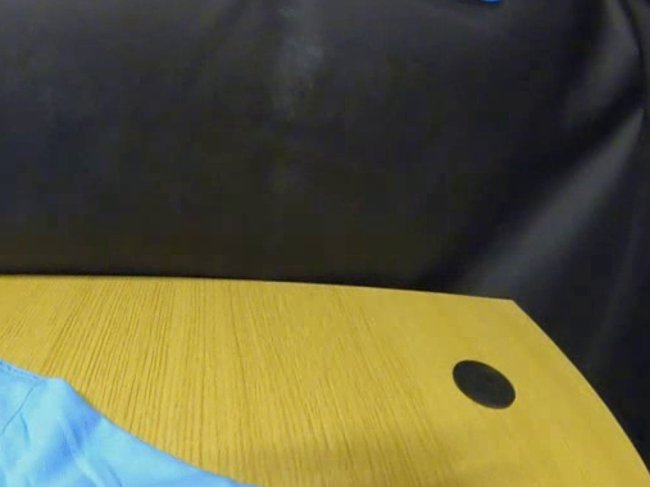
**Depth reading at the point at 214,101?**
27.6 cm

**Which lies at a shorter distance from the camera: the point at 323,241 or the wooden table at 278,378?**
the wooden table at 278,378

**Could you estimate how much farther the point at 85,171 is from the camera than the point at 287,458?**
8.9 cm

**Straight-line distance, the wooden table at 278,378 to the point at 323,241?**
15.8 cm

**What's the spatial distance between the point at 91,426 and the point at 85,171?**
21.1 cm

